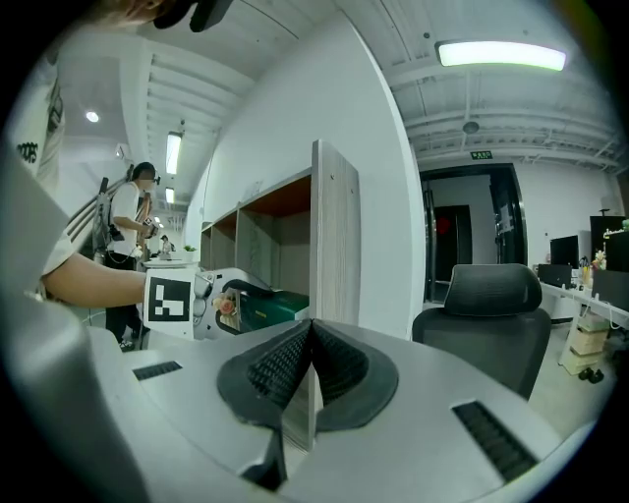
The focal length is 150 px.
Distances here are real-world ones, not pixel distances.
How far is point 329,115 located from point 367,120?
0.132 meters

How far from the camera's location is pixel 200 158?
7.070ft

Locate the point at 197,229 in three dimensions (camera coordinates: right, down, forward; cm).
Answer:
(-173.9, -29.1, 184.8)

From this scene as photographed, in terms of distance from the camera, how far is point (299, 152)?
40.7 centimetres

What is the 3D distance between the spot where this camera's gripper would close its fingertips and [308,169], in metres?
0.189

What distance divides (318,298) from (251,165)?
722 millimetres

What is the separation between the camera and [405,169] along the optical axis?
0.750ft

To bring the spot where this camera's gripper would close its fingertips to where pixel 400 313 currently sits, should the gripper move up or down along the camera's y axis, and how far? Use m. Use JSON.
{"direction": "down", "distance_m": 0.062}

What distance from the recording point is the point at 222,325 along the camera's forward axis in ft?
0.649

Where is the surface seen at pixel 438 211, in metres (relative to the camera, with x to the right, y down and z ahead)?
(2.979, -0.899, 2.903)

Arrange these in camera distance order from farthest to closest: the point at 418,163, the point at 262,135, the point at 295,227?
the point at 418,163 → the point at 262,135 → the point at 295,227

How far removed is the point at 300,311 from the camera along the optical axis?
0.202 metres

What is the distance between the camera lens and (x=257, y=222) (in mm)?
387

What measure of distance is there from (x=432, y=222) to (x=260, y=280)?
11.955ft

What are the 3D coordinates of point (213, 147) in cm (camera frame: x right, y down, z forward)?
(-142.3, -142.8, 160.9)

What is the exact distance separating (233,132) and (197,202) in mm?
1738

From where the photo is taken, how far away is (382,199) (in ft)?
0.842

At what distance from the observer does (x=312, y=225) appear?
18.1 centimetres

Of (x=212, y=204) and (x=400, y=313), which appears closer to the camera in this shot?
(x=400, y=313)

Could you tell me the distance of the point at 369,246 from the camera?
27.3 centimetres

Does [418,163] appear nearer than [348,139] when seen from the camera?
No

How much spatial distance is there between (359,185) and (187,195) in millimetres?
5427

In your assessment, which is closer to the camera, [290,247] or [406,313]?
[406,313]

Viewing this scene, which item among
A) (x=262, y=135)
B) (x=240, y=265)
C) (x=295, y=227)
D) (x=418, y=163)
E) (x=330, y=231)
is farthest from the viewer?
(x=418, y=163)

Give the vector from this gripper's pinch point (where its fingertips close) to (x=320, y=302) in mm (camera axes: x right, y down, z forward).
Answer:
(15, 13, 72)

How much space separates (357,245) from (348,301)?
0.326 ft

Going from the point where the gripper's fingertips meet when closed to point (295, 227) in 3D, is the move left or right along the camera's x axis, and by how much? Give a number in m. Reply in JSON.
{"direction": "left", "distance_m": 0.046}
